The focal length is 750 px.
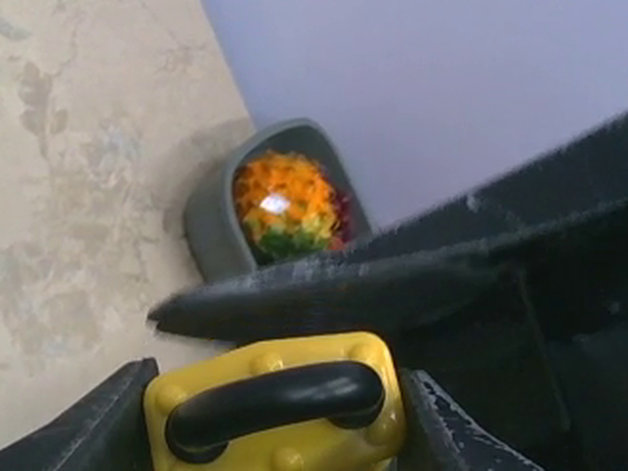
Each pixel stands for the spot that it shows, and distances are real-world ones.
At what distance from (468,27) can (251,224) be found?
1.031 ft

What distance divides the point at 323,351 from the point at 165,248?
492 millimetres

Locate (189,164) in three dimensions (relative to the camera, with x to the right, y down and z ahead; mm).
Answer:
(-111, -63, 672)

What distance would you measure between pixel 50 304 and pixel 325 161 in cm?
37.9

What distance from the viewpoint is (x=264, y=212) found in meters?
0.614

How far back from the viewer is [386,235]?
16.4 centimetres

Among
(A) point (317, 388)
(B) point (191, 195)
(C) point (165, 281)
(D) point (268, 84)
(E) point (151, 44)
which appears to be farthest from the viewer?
(D) point (268, 84)

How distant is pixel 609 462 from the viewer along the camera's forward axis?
6.37 inches

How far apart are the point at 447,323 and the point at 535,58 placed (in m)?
0.595

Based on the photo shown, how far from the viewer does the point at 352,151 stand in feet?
2.704

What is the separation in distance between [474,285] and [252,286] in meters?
0.056

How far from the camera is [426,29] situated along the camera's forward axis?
0.762 metres

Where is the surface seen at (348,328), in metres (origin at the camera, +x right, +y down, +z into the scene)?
(0.009, 0.023, 0.185)

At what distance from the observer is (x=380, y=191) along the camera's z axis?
2.699 feet

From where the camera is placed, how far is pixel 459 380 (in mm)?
189

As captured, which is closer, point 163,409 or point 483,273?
point 163,409

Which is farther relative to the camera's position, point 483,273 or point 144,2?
point 144,2

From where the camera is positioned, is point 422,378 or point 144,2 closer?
point 422,378

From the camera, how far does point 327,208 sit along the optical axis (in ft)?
2.107

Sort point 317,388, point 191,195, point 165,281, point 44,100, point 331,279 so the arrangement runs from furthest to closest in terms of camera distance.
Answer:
point 191,195, point 165,281, point 44,100, point 331,279, point 317,388

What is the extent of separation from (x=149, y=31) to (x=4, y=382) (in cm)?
37.2

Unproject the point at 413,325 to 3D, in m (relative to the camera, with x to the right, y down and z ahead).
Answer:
(0.026, 0.024, 0.195)

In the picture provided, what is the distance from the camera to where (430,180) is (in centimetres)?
79.7
